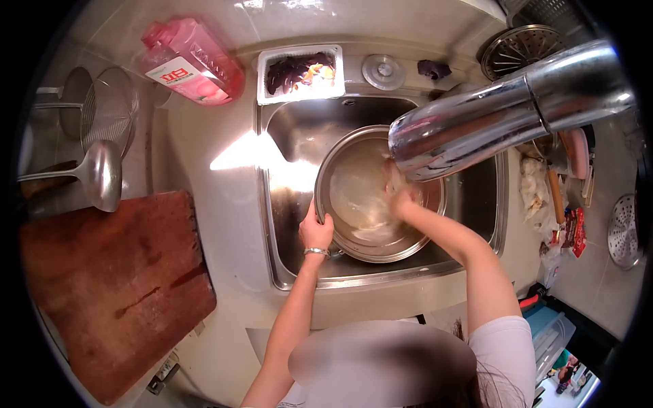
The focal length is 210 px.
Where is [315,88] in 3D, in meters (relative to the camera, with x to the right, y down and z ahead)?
(-0.034, -0.201, 0.318)

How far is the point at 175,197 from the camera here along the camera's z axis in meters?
0.31

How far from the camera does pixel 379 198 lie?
0.59m

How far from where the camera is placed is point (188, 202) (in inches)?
13.45

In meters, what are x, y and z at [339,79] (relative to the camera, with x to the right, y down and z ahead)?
(0.008, -0.217, 0.311)

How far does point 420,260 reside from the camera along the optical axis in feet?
1.70

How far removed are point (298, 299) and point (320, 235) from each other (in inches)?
5.26

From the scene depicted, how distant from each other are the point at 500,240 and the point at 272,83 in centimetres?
65.9

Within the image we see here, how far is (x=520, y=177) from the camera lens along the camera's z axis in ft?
1.29

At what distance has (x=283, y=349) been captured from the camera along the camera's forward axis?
28.0 cm

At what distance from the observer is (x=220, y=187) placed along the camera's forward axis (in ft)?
1.18

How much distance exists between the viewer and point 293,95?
31.6cm

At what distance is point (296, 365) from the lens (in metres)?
0.26

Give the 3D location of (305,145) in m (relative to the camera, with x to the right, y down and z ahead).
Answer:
(-0.082, -0.168, 0.568)
